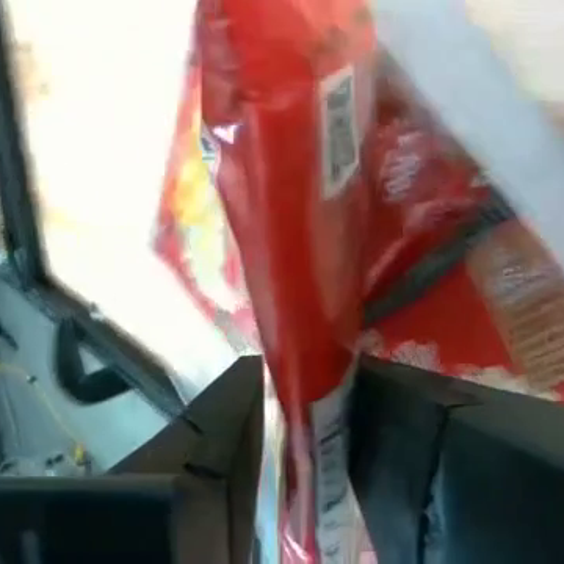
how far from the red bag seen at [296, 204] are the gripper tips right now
4.2 cm
